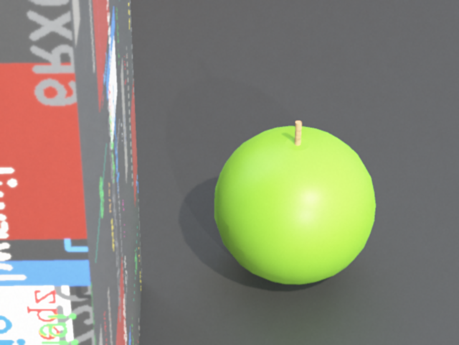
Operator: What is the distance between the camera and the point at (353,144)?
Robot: 59.3 cm
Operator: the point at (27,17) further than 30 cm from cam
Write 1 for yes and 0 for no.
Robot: 0
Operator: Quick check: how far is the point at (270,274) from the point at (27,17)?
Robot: 28.3 cm
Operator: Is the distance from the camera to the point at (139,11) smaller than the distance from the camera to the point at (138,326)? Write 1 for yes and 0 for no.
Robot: 0
